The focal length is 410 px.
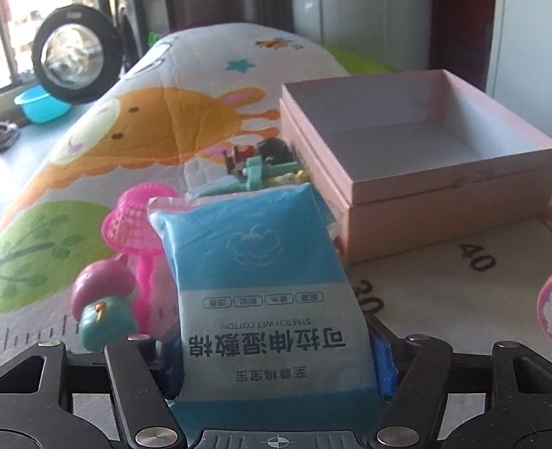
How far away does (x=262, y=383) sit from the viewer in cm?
10.8

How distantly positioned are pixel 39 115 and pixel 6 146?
10.18 inches

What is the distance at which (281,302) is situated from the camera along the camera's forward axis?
0.397ft

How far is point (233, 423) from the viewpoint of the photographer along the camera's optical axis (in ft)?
0.33

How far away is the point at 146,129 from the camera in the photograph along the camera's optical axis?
1.537 feet

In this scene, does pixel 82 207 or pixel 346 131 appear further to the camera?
pixel 346 131

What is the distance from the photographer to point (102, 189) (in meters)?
0.38

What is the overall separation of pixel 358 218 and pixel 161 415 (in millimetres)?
215

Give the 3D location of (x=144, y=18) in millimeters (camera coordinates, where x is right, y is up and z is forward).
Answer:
(-425, 659, 1149)

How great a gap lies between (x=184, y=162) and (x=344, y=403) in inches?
14.14

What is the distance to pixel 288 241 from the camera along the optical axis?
0.439ft

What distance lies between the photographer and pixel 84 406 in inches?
8.15

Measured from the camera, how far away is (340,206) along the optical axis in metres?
0.27

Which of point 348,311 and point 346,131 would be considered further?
point 346,131

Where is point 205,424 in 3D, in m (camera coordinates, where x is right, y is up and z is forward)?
(-0.019, -0.054, 0.101)

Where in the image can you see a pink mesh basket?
(136, 222)

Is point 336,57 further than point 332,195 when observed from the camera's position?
Yes

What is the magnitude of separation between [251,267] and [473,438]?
8.5 cm
